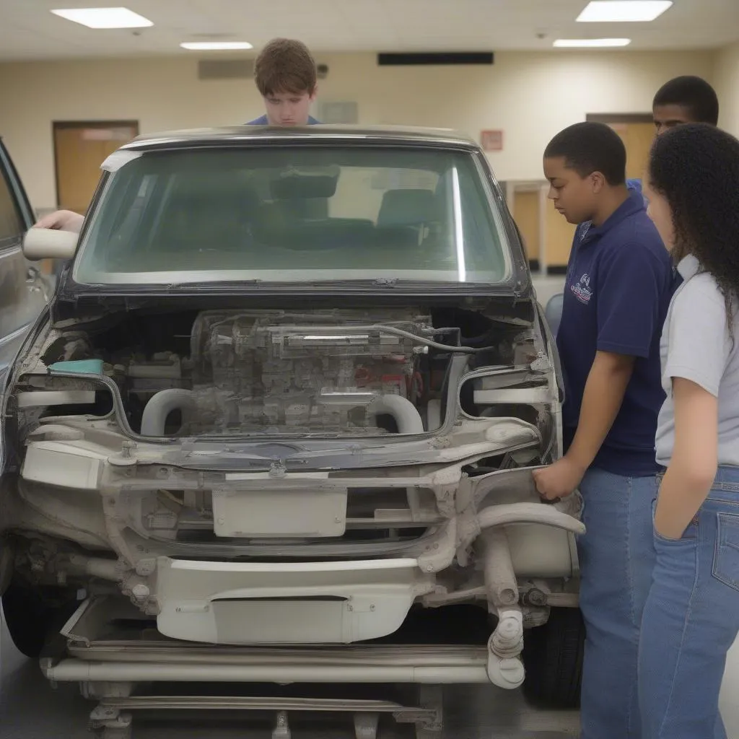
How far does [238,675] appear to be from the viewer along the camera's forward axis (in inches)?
95.5

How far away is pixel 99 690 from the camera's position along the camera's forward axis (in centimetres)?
253

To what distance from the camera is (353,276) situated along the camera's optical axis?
2.89 meters

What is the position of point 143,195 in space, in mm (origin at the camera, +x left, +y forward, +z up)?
(821, 3277, 635)

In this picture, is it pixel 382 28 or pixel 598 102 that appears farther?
pixel 598 102

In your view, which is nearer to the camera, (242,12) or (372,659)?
(372,659)

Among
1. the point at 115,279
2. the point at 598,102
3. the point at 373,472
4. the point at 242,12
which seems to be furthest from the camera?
the point at 598,102

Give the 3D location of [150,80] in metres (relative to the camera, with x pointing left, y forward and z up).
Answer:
(3.19, 13.12, 4.21)

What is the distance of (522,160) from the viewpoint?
42.8 ft

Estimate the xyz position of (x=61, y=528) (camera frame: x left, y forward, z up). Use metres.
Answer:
(0.83, 2.43, -0.43)

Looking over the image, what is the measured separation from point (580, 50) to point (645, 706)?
12.3 m

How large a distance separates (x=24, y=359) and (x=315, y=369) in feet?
3.01

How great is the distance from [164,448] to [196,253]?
2.98 feet

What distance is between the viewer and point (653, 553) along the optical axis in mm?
2266

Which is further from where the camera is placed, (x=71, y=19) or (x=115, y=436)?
(x=71, y=19)

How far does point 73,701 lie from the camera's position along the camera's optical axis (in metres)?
2.93

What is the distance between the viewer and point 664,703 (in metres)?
1.90

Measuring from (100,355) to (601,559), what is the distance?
1798mm

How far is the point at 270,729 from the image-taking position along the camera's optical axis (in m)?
2.75

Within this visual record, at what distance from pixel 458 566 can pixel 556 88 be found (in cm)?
1174

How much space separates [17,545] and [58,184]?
1198 cm

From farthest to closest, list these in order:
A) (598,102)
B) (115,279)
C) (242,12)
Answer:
1. (598,102)
2. (242,12)
3. (115,279)

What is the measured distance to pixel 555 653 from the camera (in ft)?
8.98
